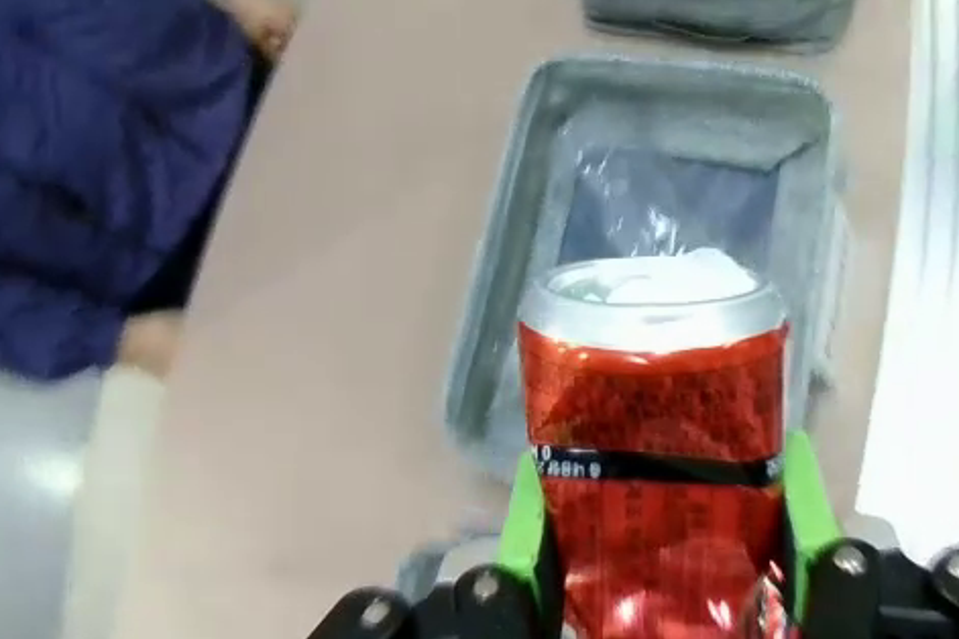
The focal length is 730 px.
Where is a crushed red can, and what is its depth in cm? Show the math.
Position in the image: (654, 397)
Opposite edges: (544, 492), (780, 492)
Size in the image = 780 - 544 = 236 px
Real size ≈ 4.2 cm
Distance from the camera = focal length × real size / size in the image = 730 × 4.2 / 236 = 13.0 cm
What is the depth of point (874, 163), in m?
0.539
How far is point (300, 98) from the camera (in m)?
0.676
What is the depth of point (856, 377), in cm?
49.7
